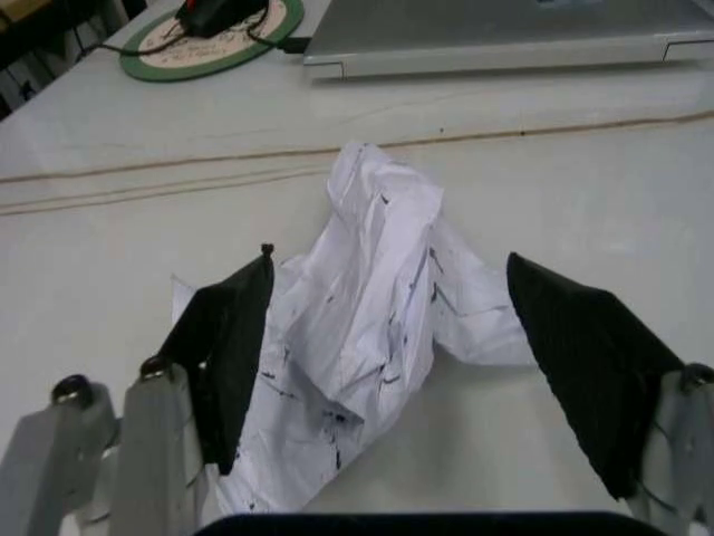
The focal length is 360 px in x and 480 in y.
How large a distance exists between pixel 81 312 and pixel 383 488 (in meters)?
0.176

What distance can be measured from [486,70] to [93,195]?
307mm

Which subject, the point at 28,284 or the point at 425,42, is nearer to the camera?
the point at 28,284

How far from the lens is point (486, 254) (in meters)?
0.183

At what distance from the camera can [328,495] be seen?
13.4cm

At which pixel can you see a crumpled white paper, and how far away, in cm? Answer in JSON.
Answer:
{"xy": [374, 325], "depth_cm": 13.1}

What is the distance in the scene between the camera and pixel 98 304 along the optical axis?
0.641 ft

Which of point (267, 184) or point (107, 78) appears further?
point (107, 78)

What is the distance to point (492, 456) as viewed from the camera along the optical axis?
5.14 inches

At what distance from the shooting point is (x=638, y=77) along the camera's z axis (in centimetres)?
25.9

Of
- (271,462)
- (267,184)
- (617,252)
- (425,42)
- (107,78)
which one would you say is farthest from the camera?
(107,78)

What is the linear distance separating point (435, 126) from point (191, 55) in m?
0.287

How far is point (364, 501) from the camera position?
0.128 m

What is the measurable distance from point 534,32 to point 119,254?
12.85 inches

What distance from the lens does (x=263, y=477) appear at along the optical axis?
128 millimetres

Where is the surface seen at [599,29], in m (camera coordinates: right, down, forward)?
(0.191, -0.140, 0.277)

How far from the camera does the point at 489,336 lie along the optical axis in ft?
0.490

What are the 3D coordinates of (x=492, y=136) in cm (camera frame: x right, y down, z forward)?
(9.3, -6.6, 24.0)
